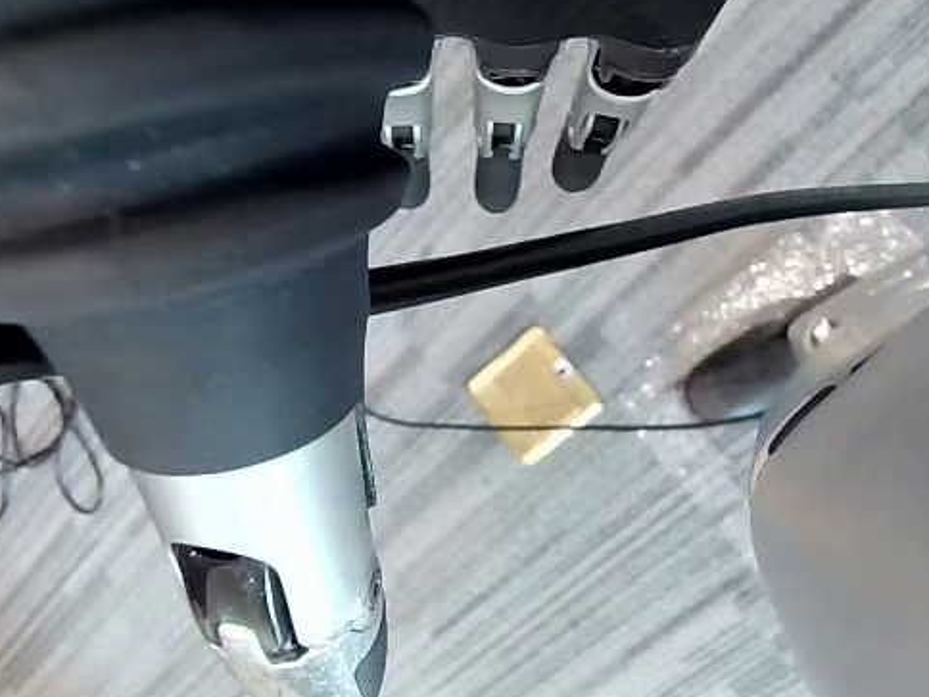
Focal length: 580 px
1. What is the distance between the camera and the square brass floor plate? Reply in plain English.
I'd estimate 0.666 m.
2. Measure the width of the square brass floor plate from the image. Reply in plain English.
Something like 0.113 m.
